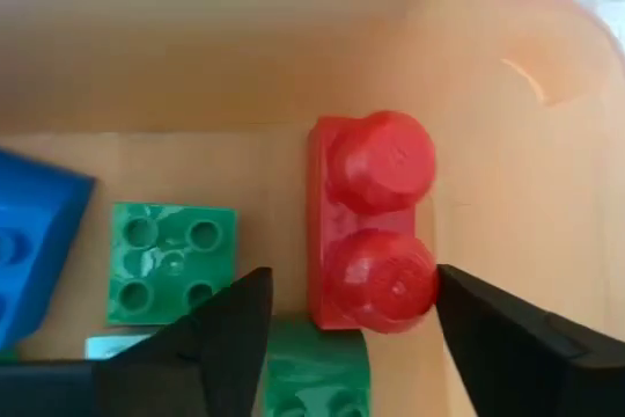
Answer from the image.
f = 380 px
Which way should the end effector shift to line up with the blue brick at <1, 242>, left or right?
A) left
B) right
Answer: A
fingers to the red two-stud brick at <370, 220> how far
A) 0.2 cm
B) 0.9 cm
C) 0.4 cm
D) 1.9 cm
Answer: D
